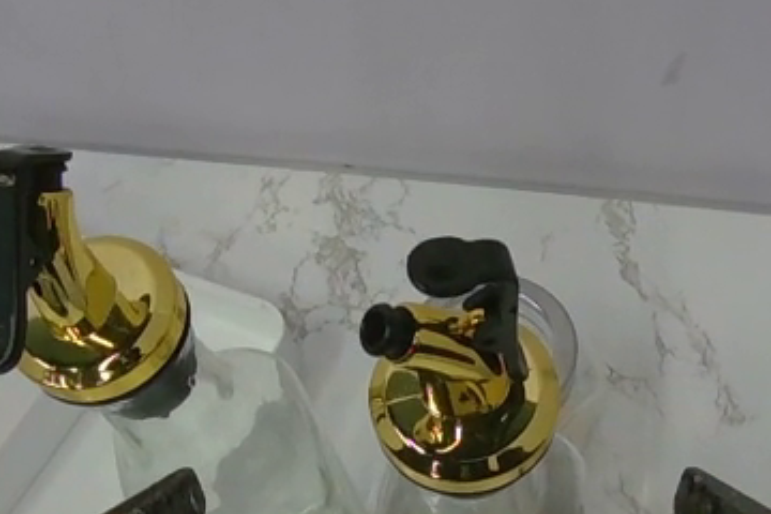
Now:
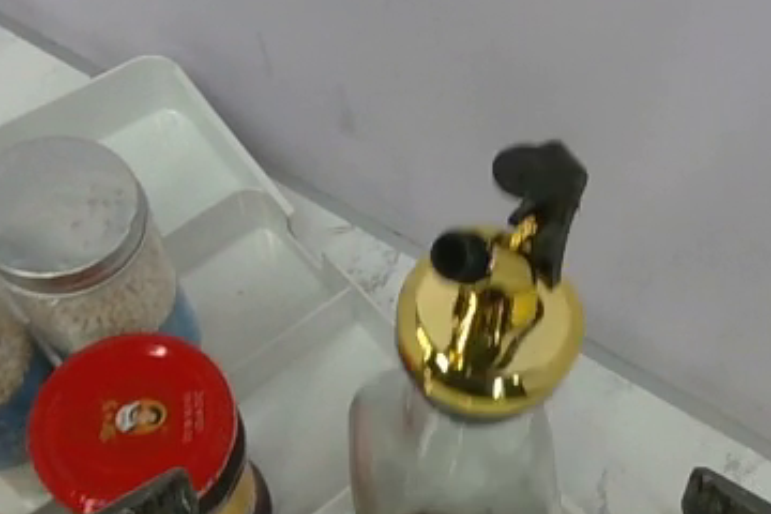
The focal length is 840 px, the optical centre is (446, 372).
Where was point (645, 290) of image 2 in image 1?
[116, 68]
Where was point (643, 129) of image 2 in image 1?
out of view
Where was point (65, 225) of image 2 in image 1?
out of view
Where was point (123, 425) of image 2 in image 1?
out of view
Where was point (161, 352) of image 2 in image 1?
out of view
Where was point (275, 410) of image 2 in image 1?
out of view
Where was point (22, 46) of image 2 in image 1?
out of view
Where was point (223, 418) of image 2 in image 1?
out of view
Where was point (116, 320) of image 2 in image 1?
out of view
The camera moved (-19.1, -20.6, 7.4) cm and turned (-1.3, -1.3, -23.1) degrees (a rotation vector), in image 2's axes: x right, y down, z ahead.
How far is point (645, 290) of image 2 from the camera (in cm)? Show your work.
Same point in image 1: (116, 68)
Lens distortion: small
Corrected for the turn = (116, 68) rotated by (1.3, 1.3, 23.1) degrees = (284, -53)
Parallax in x = 284 − 645 = -361 px
Pixels from centre = 284 − 446 = -162 px
Depth = (focal length × move right − pixels from centre × move ahead) / parallax = (840 × (-19.1) − (-162) × 7.4) / (-361) = (-16044 − (-1198.8)) / (-361) = -14845.2 / (-361) = 41.1 cm
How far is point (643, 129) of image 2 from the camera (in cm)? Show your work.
Same point in image 1: out of view, so can't triangulate
Estimated depth ≈ 33.0 cm
